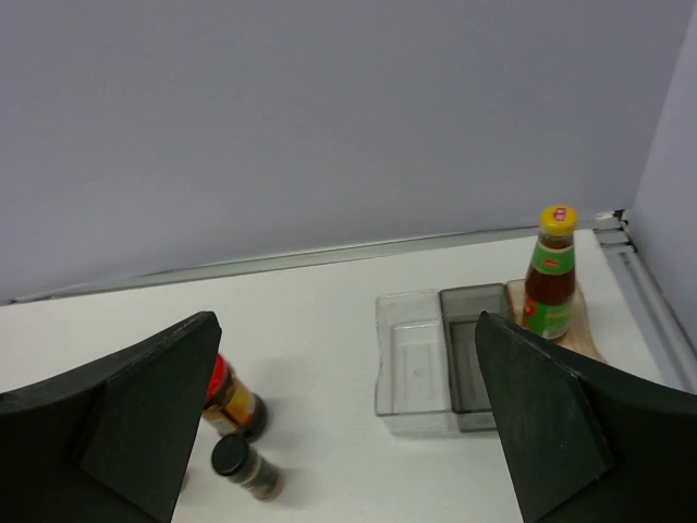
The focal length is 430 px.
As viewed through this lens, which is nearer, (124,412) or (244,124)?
(124,412)

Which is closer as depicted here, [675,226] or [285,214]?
[675,226]

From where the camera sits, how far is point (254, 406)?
0.516 metres

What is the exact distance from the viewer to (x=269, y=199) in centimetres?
66.6

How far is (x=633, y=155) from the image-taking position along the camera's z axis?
1.863 ft

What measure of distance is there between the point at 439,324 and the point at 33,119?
2.025 feet

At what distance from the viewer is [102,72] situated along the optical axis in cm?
52.0

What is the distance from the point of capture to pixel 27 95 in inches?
21.66

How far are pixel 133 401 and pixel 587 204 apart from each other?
27.17 inches

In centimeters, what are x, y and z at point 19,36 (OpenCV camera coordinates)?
(-37.8, -25.9, 49.3)

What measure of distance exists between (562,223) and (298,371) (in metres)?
0.373

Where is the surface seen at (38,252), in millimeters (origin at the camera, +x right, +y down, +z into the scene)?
(-569, -14, 789)

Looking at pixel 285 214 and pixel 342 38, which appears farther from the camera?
pixel 285 214

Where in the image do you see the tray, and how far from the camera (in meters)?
(414, 371), 0.541 meters

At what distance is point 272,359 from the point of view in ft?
1.997

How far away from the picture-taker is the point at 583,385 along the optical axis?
0.081m

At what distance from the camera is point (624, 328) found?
0.510 m

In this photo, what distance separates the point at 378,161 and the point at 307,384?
318mm
